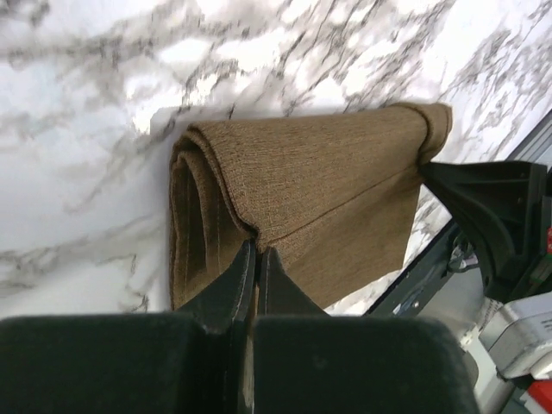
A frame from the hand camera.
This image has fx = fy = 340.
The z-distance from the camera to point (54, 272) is fourteen centimetres.
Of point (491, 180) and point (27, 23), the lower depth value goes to point (27, 23).
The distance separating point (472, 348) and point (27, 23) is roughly one hundred five centimetres.
